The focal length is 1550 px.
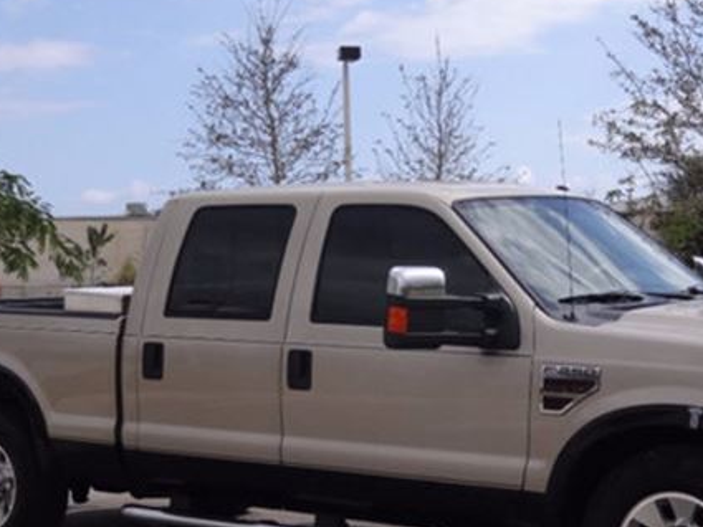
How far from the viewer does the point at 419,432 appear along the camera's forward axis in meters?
6.87

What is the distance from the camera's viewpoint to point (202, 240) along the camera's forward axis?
794 cm

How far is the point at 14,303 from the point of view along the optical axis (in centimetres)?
961

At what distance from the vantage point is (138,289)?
26.5 ft

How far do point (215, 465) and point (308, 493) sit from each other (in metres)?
0.57

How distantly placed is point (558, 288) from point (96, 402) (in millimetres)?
2621

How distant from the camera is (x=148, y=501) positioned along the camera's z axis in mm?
10359

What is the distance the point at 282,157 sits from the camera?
24.3 meters

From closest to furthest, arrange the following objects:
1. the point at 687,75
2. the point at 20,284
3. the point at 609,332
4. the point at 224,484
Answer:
the point at 609,332
the point at 224,484
the point at 687,75
the point at 20,284

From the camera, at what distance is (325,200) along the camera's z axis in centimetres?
759

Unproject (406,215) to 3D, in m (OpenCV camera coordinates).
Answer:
(0.26, -0.23, 7.27)

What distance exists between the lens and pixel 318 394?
23.7 feet

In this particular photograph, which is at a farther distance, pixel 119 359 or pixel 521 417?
pixel 119 359

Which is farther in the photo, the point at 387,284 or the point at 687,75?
the point at 687,75

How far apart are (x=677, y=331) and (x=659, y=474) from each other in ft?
1.96

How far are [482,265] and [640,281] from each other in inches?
35.6

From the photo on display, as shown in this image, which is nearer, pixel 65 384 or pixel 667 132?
pixel 65 384

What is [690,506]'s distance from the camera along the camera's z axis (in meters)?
6.15

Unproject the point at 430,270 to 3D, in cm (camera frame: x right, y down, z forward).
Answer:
(34, 3, 657)

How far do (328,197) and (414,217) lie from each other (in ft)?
1.80

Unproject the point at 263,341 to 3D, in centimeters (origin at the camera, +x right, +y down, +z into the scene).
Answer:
(-42, 37, 746)

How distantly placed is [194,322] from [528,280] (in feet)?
5.99

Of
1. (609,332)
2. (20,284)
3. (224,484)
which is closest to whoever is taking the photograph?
(609,332)
